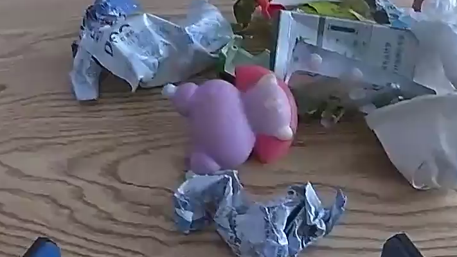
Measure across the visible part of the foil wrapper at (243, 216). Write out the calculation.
Real span ≈ 8.6 cm
Endpoints: (173, 206), (331, 230)
Apparent span = √((331 − 173)² + (230 − 206)²) = 160 px
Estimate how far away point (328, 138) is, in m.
0.266
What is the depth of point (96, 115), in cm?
28.9
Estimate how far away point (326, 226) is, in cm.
20.0
